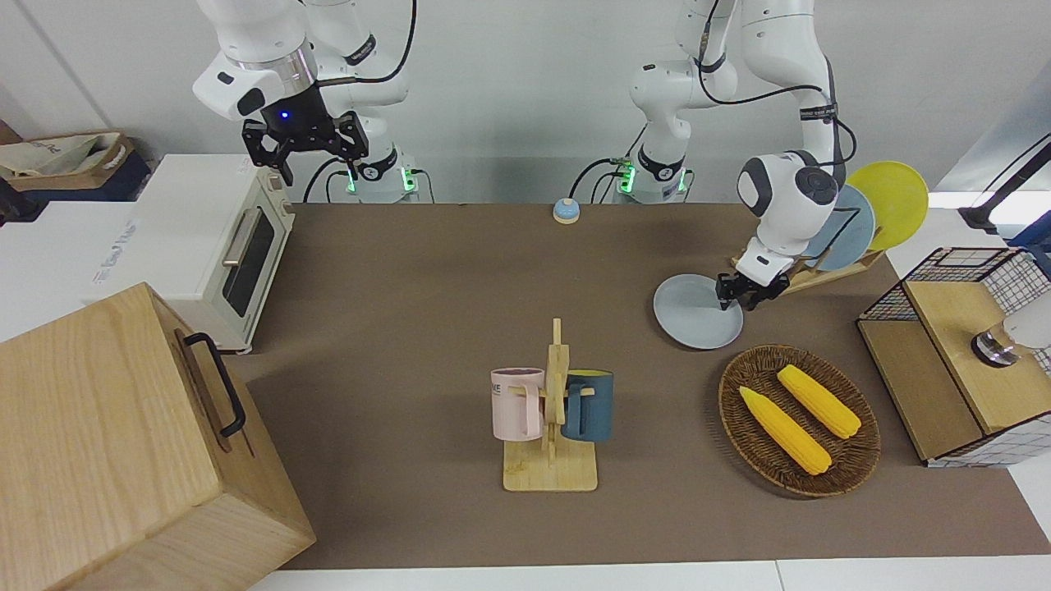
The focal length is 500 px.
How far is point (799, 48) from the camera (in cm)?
80.3
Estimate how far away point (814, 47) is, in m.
0.814
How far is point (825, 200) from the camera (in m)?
0.786
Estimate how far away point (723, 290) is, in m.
1.008
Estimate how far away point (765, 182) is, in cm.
85.3
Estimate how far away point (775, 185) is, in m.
0.841
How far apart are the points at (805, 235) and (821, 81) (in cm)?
26.0
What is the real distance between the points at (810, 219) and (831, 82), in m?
0.249
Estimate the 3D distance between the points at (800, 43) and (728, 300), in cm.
47.7
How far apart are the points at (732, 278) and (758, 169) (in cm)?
22.5
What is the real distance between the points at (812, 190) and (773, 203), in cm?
6.7
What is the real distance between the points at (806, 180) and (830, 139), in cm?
14.7
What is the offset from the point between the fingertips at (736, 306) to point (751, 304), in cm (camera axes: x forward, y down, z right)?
-1.1, -0.4, 2.9
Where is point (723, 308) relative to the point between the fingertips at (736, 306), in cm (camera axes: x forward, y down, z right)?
-1.5, 0.3, -3.3
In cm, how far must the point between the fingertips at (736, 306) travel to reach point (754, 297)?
4.1
